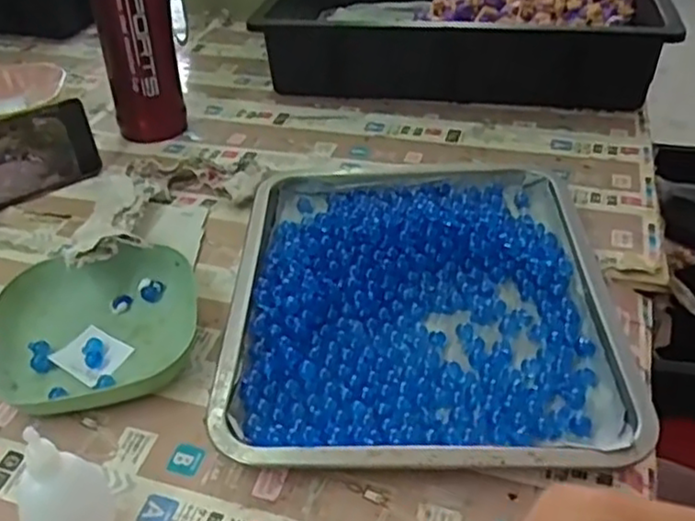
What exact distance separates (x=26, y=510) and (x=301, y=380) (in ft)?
0.577

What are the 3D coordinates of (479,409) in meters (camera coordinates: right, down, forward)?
(0.081, 0.091, 0.436)

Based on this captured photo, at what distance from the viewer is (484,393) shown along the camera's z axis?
44.6cm

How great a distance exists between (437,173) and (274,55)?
0.285m

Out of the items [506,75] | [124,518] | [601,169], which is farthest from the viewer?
[506,75]

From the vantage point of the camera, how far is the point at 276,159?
0.700m

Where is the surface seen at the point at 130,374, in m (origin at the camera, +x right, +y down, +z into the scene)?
(-0.149, 0.078, 0.476)

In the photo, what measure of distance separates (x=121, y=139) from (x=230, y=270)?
27.3cm

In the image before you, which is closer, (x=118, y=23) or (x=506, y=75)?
(x=118, y=23)

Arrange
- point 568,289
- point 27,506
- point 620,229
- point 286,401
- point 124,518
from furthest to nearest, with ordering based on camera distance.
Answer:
point 620,229 > point 568,289 > point 286,401 > point 124,518 > point 27,506

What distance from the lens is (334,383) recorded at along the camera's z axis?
0.455m

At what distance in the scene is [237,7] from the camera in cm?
111.9

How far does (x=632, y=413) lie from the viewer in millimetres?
416

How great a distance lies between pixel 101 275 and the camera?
1.751 feet

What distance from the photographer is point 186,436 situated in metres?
0.439

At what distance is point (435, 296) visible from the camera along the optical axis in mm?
519

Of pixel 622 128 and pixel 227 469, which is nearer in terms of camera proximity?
pixel 227 469

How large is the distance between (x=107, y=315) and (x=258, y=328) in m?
0.123

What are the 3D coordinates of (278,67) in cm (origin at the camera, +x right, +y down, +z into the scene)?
(-8.0, -22.4, 81.2)

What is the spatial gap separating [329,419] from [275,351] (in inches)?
2.49

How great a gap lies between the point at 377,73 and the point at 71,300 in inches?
16.81

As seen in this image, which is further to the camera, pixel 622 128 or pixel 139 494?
pixel 622 128

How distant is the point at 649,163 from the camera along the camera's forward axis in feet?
2.224
